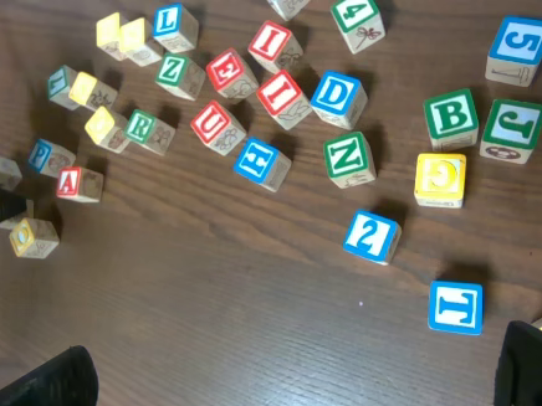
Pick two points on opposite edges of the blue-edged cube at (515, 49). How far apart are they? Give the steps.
Physical size ≈ 3.0 cm
Endpoints: (495, 41), (540, 59)
Apparent size = √((540 - 495)² + (59 - 41)²) = 48 px
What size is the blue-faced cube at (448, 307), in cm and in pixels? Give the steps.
Physical size ≈ 3.0 cm
Endpoints: (429, 306), (482, 310)
Apparent size = √((482 - 429)² + (310 - 306)²) = 53 px
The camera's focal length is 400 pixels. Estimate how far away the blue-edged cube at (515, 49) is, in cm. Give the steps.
Distance = focal length × physical size / apparent size = 400 × 3.0 / 48 = 25.0 cm
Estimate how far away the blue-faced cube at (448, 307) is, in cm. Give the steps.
Distance = focal length × physical size / apparent size = 400 × 3.0 / 53 = 22.6 cm
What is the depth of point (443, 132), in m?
0.266
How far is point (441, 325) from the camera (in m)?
0.247
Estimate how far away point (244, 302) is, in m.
0.335
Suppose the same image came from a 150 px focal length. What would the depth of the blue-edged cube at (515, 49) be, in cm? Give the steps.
Distance = focal length × physical size / apparent size = 150 × 3.0 / 48 = 9.4 cm
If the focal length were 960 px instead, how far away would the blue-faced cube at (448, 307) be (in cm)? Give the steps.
Distance = focal length × physical size / apparent size = 960 × 3.0 / 53 = 54.3 cm
